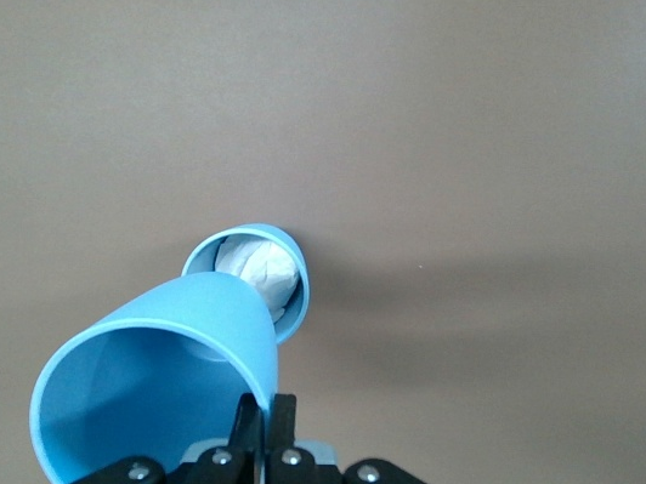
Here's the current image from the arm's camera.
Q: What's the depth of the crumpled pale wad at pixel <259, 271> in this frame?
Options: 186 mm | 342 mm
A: 342 mm
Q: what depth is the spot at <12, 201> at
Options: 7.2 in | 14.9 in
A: 14.9 in
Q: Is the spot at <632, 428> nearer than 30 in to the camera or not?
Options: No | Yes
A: Yes
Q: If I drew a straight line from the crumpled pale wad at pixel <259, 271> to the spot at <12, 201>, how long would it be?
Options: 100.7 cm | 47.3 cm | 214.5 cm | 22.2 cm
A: 22.2 cm
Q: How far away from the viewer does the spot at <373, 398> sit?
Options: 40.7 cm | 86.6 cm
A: 40.7 cm
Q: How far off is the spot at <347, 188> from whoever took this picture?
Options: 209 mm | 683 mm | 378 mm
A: 378 mm
